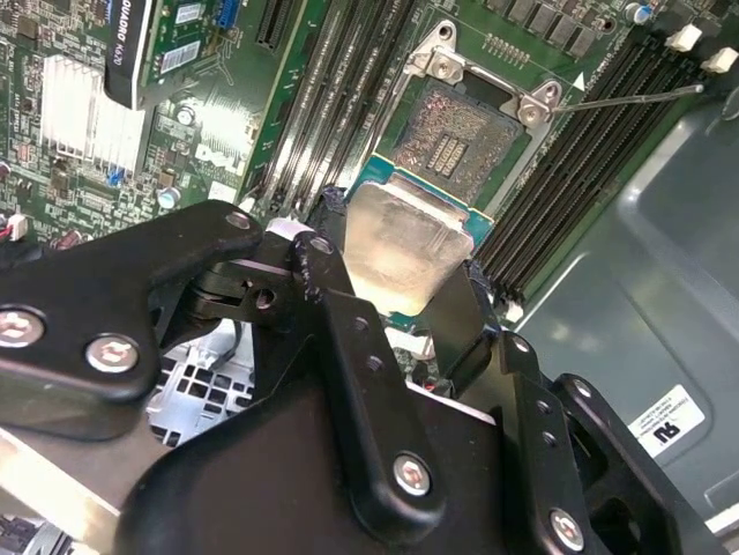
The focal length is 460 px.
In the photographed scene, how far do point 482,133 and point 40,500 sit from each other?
20.8cm

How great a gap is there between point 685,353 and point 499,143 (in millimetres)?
118

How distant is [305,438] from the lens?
0.07 m

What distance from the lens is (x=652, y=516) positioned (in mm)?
86

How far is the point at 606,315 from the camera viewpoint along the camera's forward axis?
21.7cm

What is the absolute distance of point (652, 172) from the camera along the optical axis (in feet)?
0.73

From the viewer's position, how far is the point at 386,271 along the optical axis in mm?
148

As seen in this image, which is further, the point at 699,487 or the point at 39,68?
the point at 39,68

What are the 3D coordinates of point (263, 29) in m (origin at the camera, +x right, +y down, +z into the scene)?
(-0.043, -0.101, 0.188)

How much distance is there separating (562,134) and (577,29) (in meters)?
0.04

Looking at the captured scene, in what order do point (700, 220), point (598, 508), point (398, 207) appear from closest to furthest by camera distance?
point (598, 508)
point (398, 207)
point (700, 220)

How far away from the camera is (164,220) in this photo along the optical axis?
0.09 metres

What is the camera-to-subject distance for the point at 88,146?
213 mm

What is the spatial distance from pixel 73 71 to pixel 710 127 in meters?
0.28

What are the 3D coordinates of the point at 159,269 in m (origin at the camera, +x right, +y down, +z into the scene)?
(-0.036, -0.001, 0.079)

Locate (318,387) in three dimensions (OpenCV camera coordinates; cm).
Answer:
(-0.8, 1.9, 7.6)

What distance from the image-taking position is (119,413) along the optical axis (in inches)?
2.28

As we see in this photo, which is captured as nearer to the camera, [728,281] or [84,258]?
[84,258]

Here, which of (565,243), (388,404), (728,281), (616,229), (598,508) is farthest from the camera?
(565,243)

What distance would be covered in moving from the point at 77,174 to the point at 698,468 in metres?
0.30

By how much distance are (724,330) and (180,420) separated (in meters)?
0.28

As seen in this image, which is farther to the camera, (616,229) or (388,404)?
(616,229)

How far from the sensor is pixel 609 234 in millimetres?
235
